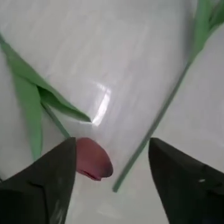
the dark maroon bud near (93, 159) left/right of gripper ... Left
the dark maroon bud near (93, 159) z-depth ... 7.2 in
